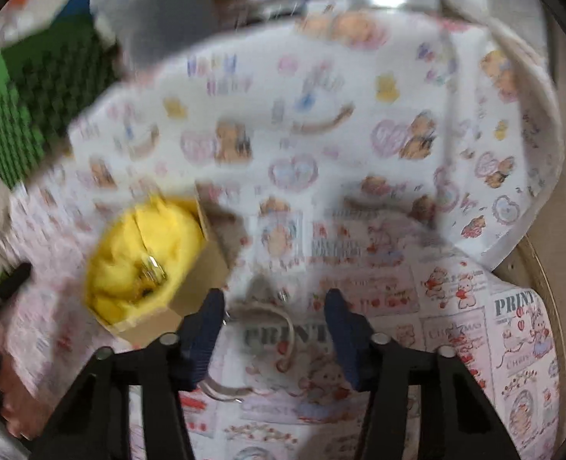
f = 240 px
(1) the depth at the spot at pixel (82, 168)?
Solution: Approx. 15.7 cm.
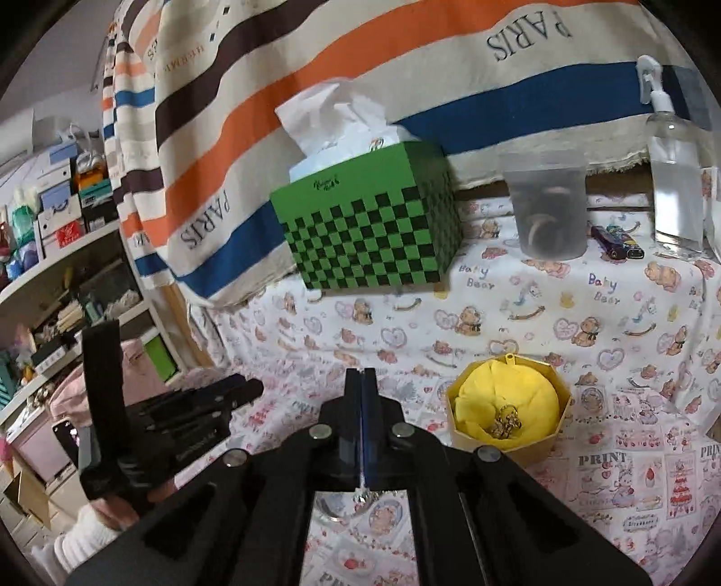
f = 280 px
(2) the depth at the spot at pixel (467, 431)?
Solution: Approx. 20.7 cm.
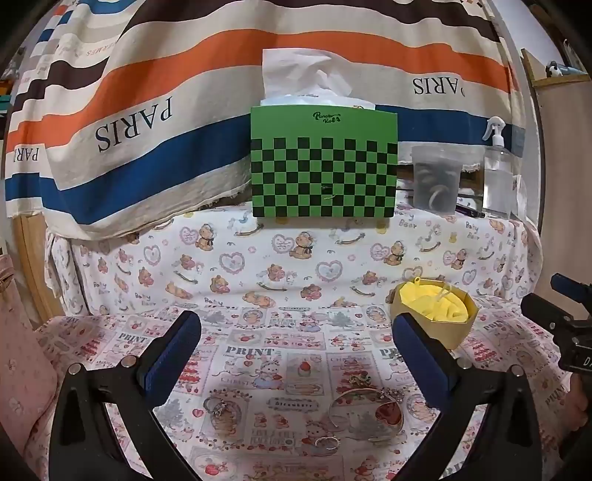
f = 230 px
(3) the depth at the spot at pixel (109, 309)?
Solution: Approx. 32.7 cm.
